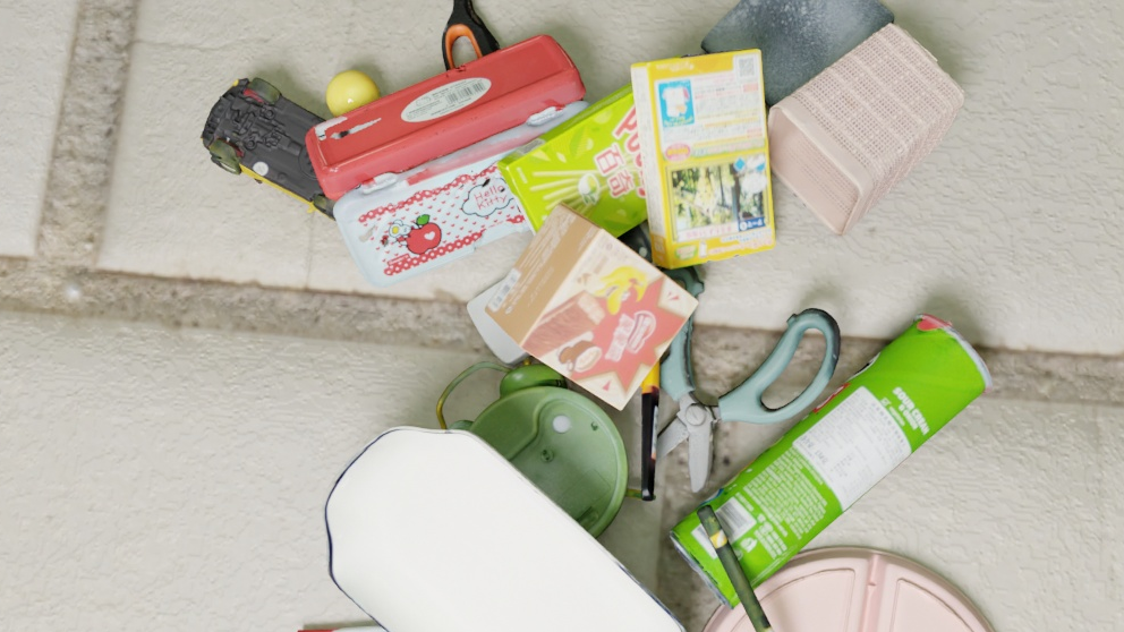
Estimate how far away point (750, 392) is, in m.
0.72
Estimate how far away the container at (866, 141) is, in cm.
74.1
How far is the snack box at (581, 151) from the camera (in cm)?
73.3
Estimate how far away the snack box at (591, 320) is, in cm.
70.4
